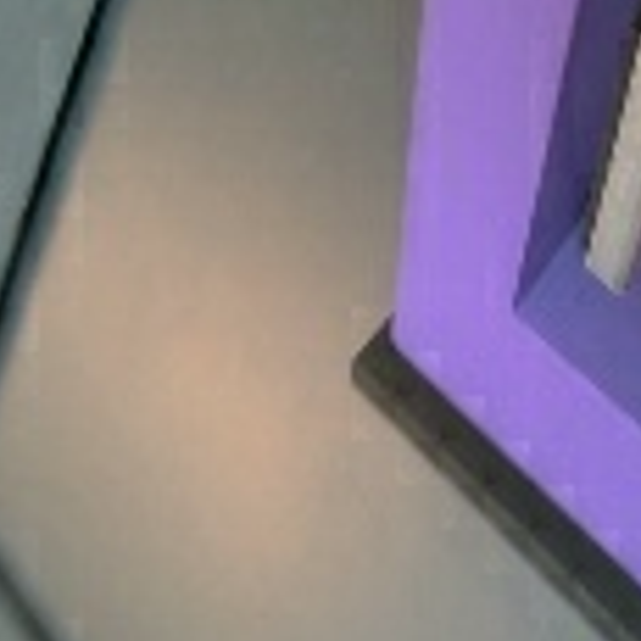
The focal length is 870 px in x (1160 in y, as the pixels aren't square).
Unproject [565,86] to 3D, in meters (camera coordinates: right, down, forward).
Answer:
(0.043, -0.031, 0.147)

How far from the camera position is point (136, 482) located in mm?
310

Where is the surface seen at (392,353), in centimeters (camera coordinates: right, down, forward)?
(1.9, 0.6, 22.1)

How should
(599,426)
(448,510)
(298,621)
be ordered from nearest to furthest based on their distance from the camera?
(599,426), (448,510), (298,621)

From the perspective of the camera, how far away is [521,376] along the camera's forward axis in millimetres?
190

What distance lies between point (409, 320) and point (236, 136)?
0.322 feet

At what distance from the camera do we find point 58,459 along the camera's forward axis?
1.080 ft

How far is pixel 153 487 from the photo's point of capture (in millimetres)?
306

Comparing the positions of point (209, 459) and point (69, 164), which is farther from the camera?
point (69, 164)

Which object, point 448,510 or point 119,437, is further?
point 119,437

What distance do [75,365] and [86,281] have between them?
23 mm

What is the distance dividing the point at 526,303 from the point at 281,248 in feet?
0.36

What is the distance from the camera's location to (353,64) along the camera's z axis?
0.853 feet

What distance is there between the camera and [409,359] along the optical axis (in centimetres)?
21.9

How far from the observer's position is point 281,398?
278mm

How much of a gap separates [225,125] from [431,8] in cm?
13.7

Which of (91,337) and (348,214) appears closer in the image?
(348,214)

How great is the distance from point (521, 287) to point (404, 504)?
9.1 centimetres

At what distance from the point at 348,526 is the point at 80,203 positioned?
0.441ft

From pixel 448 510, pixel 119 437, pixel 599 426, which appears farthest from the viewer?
pixel 119 437

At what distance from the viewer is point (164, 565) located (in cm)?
30.4

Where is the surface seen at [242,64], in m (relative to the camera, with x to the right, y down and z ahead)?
(-0.025, -0.063, 0.281)

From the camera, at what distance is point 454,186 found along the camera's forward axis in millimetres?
177
